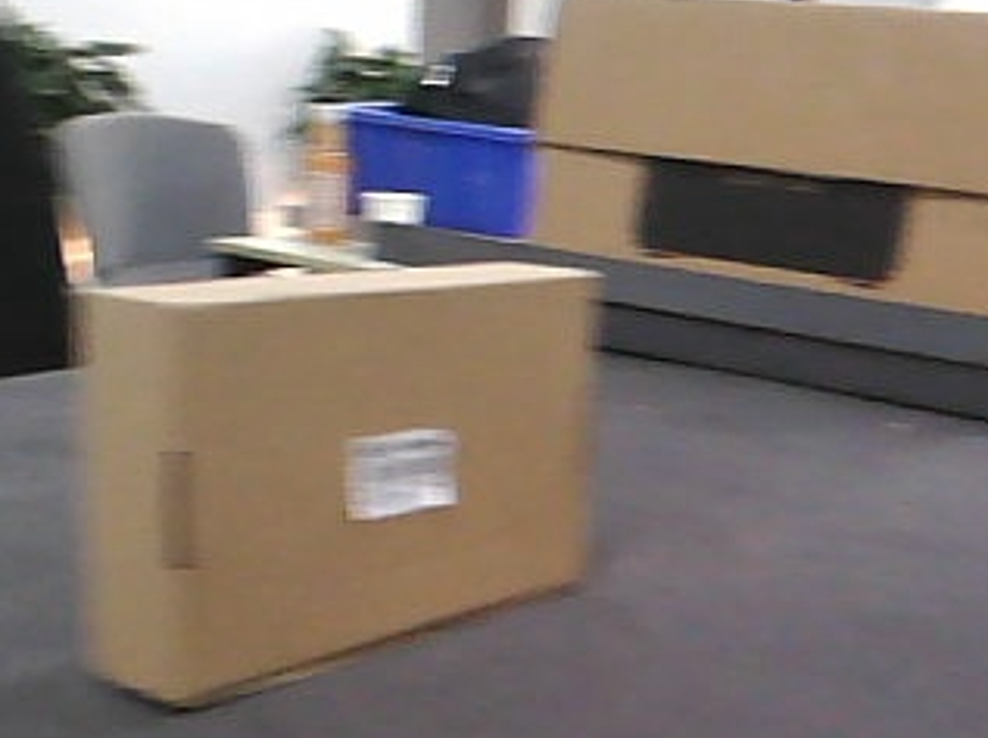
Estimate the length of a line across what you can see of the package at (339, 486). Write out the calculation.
Real size ≈ 15.1 cm
Opposite edges: (336, 270), (343, 652)
Size in pixels = √((343 − 336)² + (652 − 270)²) = 382 px
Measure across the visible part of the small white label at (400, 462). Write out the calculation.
Real size ≈ 3.2 cm
Opposite edges: (396, 434), (408, 511)
Size in pixels = √((408 − 396)² + (511 − 434)²) = 78 px
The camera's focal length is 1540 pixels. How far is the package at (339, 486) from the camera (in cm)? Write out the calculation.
Distance from the camera = focal length × real size / size in pixels = 1540 × 15.1 / 382 = 60.9 cm
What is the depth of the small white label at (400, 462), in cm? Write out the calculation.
Distance from the camera = focal length × real size / size in pixels = 1540 × 3.2 / 78 = 63.2 cm
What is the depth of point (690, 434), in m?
1.018
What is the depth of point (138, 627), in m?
0.562
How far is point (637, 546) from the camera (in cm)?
78.6
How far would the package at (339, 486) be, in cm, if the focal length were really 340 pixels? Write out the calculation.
Distance from the camera = focal length × real size / size in pixels = 340 × 15.1 / 382 = 13.4 cm
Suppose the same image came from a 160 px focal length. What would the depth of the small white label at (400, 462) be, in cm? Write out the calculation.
Distance from the camera = focal length × real size / size in pixels = 160 × 3.2 / 78 = 6.6 cm
